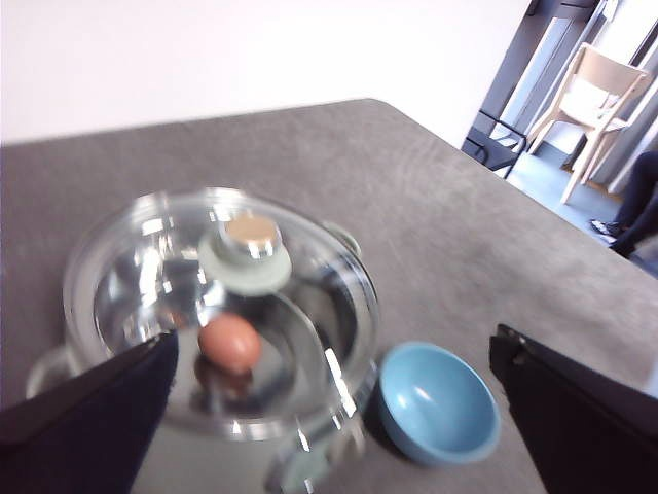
(1) Ranking the bowl @ [437, 407] and the brown egg by distance from the camera, which comes out farther?
Solution: the bowl
(2) Jaw opening for the brown egg? Use cm. Round it.
Solution: approximately 6 centimetres
(3) width check, the lid vs 40 centimetres: is it wider
(Y/N)
Solution: N
(4) How far off is the lid @ [177, 261] from the bowl @ [437, 407]? Use cm. Round it.
Solution: approximately 30 centimetres
